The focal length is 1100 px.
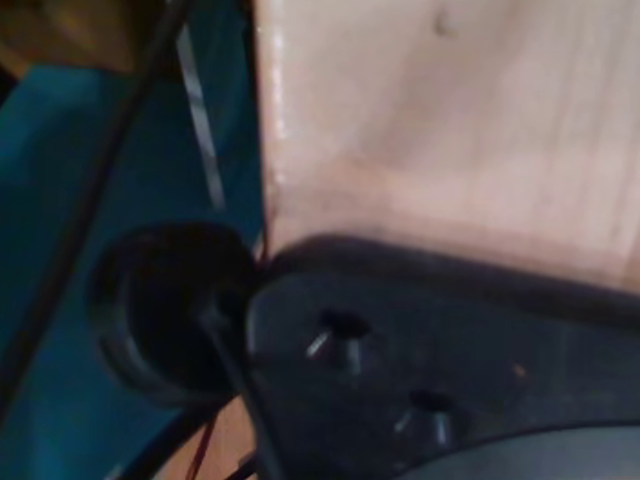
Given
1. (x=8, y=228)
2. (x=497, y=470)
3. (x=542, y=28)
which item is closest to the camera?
(x=542, y=28)

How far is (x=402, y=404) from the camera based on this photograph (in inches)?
5.33

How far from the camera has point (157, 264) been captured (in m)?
0.135

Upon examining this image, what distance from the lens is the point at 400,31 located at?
102 mm

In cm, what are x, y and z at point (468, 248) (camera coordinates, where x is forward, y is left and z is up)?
(12.1, -1.6, -0.1)

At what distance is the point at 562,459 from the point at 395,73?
0.176 ft

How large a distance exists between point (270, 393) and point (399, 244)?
0.097 ft

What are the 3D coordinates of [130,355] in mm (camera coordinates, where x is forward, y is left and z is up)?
(134, 23, -14)

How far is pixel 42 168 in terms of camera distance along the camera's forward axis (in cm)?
111.5

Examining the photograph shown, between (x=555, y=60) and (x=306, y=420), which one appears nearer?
(x=555, y=60)

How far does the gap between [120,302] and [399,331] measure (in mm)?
33

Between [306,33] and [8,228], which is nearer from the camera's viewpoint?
[306,33]

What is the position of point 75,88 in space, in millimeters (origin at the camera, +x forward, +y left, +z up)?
(1214, 256, 159)

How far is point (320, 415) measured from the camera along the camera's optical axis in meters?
0.141

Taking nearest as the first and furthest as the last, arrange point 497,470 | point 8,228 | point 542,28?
point 542,28, point 497,470, point 8,228

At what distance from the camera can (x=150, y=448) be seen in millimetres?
216

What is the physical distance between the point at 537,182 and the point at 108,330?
0.055 meters

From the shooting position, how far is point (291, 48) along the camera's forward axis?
0.352 ft

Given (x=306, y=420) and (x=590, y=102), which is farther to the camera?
(x=306, y=420)

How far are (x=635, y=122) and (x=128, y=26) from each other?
1.151 meters

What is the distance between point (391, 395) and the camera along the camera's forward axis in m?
0.134

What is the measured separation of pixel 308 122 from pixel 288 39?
0.010 m

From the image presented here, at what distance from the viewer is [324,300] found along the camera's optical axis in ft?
0.410
